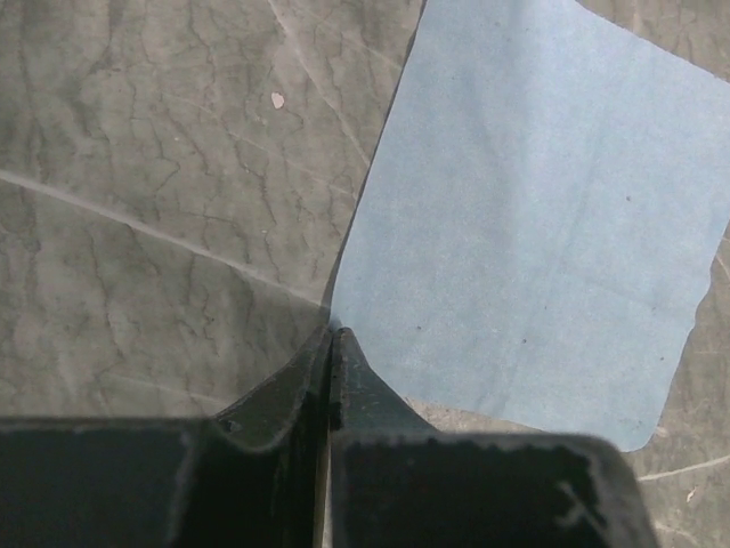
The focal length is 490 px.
pixel (19, 230) vs pixel (27, 483) nearer = Pixel (27, 483).
foreground pick, pixel (250, 489) vs pixel (423, 327) = Pixel (250, 489).
distance from camera to pixel (530, 191) = 16.5 centimeters.
dist pixel (250, 489) to pixel (19, 230) = 12.1 centimeters.
pixel (394, 265) depth (from camera) = 15.6 centimeters.
pixel (423, 327) ↔ pixel (530, 191) distance = 5.8 centimeters.
